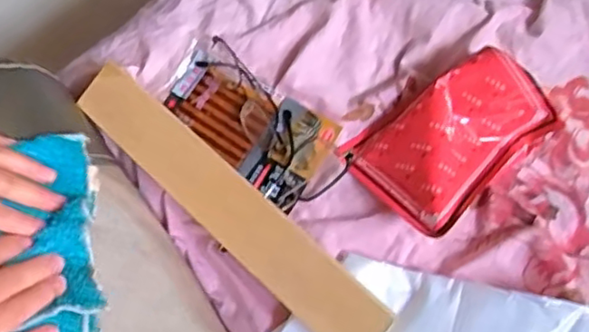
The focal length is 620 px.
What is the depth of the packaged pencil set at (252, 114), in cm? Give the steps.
Edges: (177, 67), (316, 170)
Actual span ≈ 15.7 cm
Apparent span = √((316 - 177)² + (170 - 67)²) = 173 px
Distance from the camera = focal length · actual span / apparent span = 620 · 15.7 / 173 = 56.3 cm
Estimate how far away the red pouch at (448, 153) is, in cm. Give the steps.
Edges: (380, 199), (521, 66)
Actual span ≈ 16.5 cm
Apparent span = √((521 - 380)² + (199 - 66)²) = 194 px
Distance from the camera = focal length · actual span / apparent span = 620 · 16.5 / 194 = 52.7 cm
